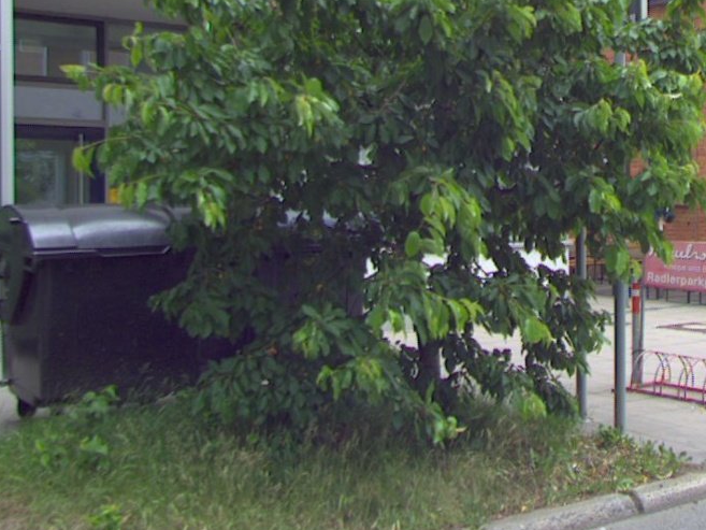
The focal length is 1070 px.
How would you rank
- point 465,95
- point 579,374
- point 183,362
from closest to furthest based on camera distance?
1. point 465,95
2. point 183,362
3. point 579,374

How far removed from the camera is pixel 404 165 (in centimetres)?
543

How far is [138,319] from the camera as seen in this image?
23.2 ft

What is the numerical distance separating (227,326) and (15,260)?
79.9 inches

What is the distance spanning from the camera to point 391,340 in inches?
222

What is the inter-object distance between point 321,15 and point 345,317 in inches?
56.9

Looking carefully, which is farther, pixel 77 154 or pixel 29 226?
pixel 29 226

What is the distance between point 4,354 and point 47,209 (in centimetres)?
112

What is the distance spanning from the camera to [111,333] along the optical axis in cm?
698

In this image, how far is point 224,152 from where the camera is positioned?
17.4 ft

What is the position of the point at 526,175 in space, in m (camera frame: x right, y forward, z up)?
(0.95, 5.75, 0.47)

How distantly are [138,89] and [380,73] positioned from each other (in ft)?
5.74

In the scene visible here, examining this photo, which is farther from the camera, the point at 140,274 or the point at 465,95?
the point at 140,274

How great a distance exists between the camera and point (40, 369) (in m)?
6.84

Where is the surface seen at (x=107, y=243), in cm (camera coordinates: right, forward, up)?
(-152, 685, 14)

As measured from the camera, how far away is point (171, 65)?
5.08m

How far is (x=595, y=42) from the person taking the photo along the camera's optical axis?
609 cm

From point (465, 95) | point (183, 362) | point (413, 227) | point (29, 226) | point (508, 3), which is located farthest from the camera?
point (183, 362)

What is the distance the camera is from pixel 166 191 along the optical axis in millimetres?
5052

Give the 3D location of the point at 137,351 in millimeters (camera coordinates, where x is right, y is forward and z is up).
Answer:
(-1384, 7117, -526)

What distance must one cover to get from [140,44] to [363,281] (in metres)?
1.53

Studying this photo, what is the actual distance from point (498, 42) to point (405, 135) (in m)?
0.65
